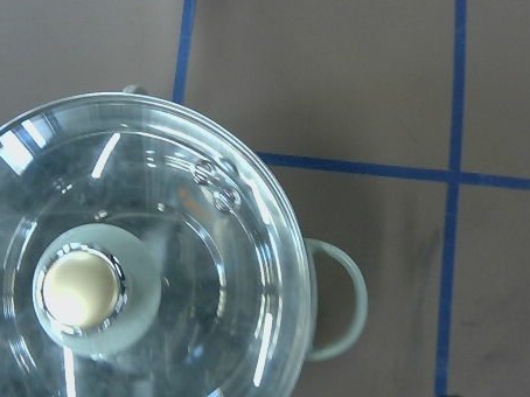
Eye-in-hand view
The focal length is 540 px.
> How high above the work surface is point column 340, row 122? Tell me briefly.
It's 0.0 centimetres up.
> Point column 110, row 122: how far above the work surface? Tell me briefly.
Its height is 11.4 centimetres.
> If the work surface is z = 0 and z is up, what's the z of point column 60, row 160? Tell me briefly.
Its height is 9.9 centimetres.
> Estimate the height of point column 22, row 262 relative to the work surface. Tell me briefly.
It's 8.3 centimetres up.
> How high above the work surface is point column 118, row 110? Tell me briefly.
It's 12.1 centimetres up.
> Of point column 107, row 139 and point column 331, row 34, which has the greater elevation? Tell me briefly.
It's point column 107, row 139.
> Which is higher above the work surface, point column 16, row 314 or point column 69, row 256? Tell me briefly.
It's point column 69, row 256.
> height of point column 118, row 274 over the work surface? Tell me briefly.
Its height is 19.2 centimetres.
